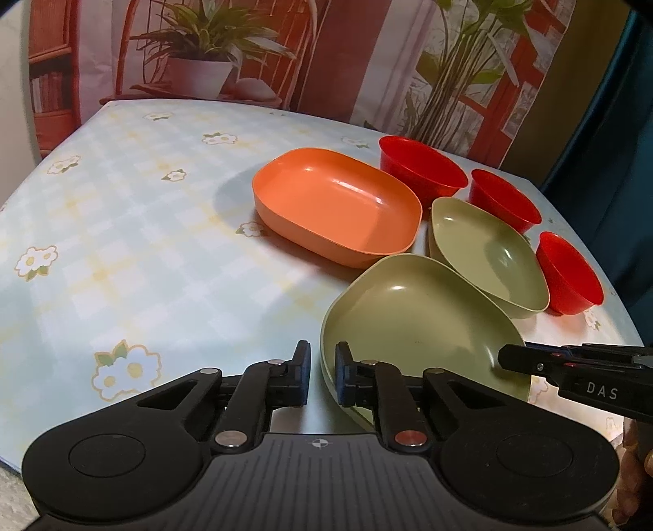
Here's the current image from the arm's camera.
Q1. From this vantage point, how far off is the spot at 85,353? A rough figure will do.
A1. It's about 0.14 m away.

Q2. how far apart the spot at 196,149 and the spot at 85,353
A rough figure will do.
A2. That's roughly 0.25 m.

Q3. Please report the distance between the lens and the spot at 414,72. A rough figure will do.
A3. It's roughly 0.47 m from the lens.

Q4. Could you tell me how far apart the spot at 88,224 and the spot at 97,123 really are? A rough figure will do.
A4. Somewhere around 0.25 m.

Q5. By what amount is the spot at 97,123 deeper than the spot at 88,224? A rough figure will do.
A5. Approximately 0.12 m.

